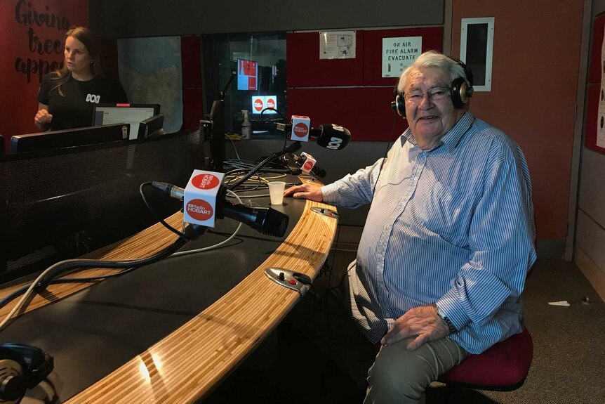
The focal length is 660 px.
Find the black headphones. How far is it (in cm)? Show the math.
Pixel: (456, 90)
Edge pixels: (391, 105), (472, 82)
Span in the image = √((472 - 391)² + (105 - 82)²) = 84 px
True span ≈ 20.6 cm
Distance = focal length · true span / span in the image = 660 · 20.6 / 84 = 161.9 cm
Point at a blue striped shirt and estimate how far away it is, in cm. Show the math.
Pixel: (443, 234)
Edge pixels: (450, 337), (464, 114)
Span in the image = √((464 - 450)² + (337 - 114)²) = 223 px
True span ≈ 52.6 cm
Distance = focal length · true span / span in the image = 660 · 52.6 / 223 = 155.7 cm
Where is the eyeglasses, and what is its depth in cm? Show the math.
Pixel: (429, 93)
Edge pixels: (405, 98), (450, 90)
Span in the image = √((450 - 405)² + (98 - 90)²) = 46 px
True span ≈ 11.6 cm
Distance = focal length · true span / span in the image = 660 · 11.6 / 46 = 166.4 cm
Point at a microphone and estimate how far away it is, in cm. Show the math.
Pixel: (237, 211)
Edge pixels: (151, 184), (286, 227)
Span in the image = √((286 - 151)² + (227 - 184)²) = 142 px
True span ≈ 27.1 cm
Distance = focal length · true span / span in the image = 660 · 27.1 / 142 = 126.0 cm
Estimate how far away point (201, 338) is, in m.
1.15
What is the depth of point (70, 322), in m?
1.19
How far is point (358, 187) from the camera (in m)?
1.95
